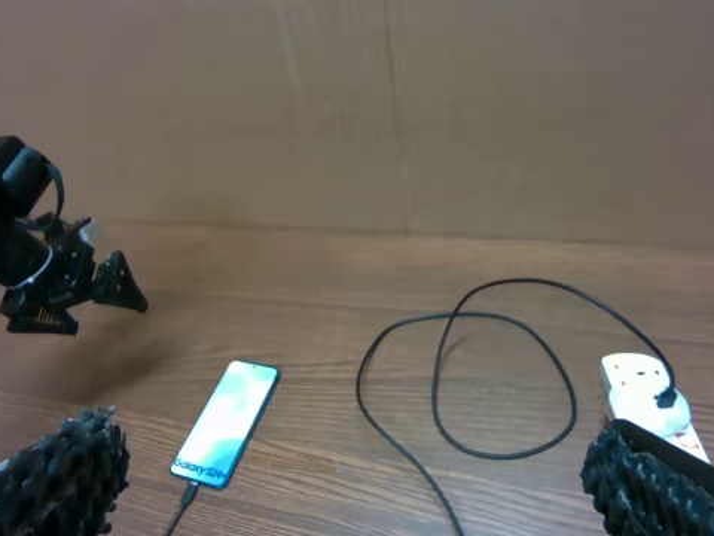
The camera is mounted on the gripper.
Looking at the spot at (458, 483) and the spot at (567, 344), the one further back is the spot at (567, 344).
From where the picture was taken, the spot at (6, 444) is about 63.3cm away.
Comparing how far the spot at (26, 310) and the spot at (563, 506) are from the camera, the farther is the spot at (26, 310).
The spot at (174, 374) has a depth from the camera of 66.9cm.
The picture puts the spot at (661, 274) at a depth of 64.5cm.
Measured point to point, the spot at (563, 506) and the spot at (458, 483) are 10.2cm apart.
